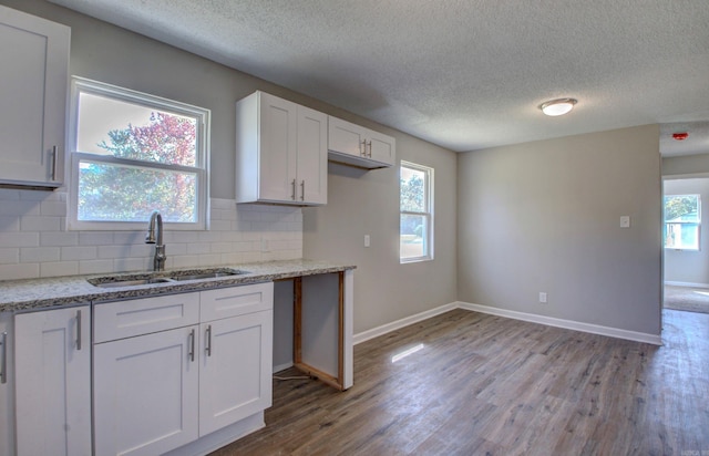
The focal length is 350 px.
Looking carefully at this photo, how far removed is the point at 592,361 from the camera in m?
3.19

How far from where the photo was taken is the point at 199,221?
97.8 inches

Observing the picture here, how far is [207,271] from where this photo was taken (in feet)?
7.54

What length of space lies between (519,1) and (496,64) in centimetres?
71

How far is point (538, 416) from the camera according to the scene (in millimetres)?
2254

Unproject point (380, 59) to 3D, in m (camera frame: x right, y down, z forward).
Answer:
(0.18, -1.18, 2.44)

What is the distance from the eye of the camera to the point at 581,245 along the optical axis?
164 inches

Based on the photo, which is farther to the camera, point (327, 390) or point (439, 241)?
point (439, 241)

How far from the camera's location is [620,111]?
336 centimetres

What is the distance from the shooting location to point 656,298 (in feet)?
12.1

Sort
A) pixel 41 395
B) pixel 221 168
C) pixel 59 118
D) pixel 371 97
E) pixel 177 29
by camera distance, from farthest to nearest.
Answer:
pixel 371 97 → pixel 221 168 → pixel 177 29 → pixel 59 118 → pixel 41 395

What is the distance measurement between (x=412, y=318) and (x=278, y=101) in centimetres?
300

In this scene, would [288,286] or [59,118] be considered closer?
[59,118]

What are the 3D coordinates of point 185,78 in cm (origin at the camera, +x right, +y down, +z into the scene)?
(-115, -103, 239)

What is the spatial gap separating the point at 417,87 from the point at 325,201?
4.01 feet

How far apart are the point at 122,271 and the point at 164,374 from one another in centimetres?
75

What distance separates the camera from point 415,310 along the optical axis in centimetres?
439

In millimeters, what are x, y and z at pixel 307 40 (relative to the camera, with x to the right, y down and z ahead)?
(-299, -1193, 2219)

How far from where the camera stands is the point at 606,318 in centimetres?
400

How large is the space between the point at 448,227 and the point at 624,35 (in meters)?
3.17

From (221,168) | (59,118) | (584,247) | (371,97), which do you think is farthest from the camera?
(584,247)

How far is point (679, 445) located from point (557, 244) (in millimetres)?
2692

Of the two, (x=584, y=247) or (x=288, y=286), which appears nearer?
(x=288, y=286)
